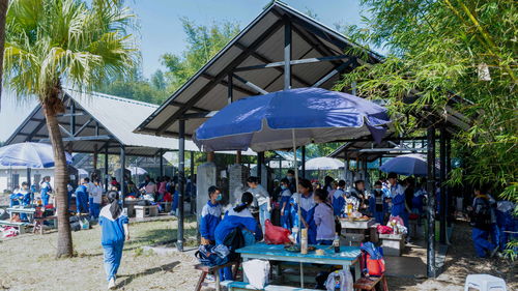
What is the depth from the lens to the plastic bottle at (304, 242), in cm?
494.1
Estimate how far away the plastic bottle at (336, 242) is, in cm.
500.2
